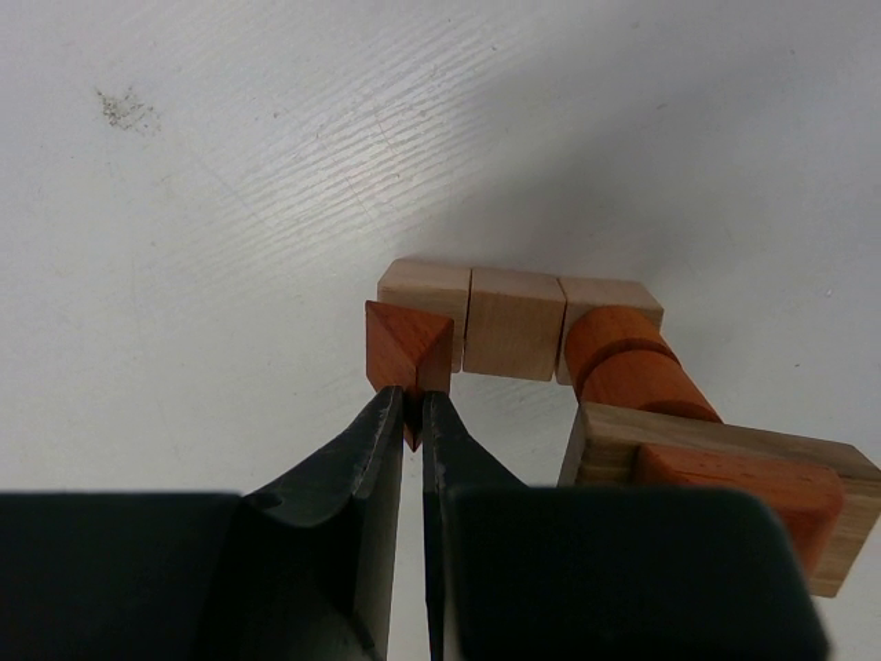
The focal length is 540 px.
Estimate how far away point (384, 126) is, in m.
0.181
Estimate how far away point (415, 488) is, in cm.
23.5
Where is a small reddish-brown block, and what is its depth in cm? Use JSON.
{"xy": [805, 492], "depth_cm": 9.2}
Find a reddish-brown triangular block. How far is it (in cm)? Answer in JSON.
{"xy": [408, 340], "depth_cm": 14.7}
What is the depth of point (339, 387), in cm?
22.0
